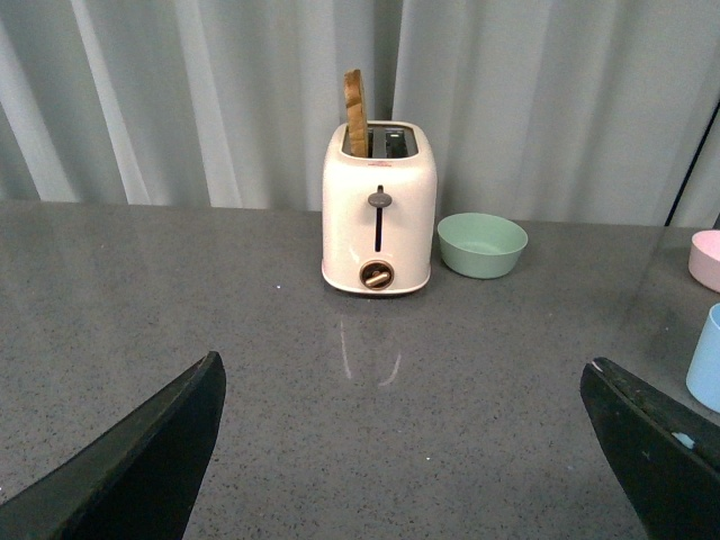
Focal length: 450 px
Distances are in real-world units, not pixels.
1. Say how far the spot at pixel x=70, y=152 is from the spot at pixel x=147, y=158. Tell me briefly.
Somewhere around 5.5 inches.
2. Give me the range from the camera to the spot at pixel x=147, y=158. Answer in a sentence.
It's about 28.9 inches away.
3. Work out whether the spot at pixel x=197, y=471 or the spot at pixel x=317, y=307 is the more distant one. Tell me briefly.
Farther: the spot at pixel x=317, y=307
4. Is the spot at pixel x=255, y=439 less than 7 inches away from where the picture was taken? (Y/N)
N.
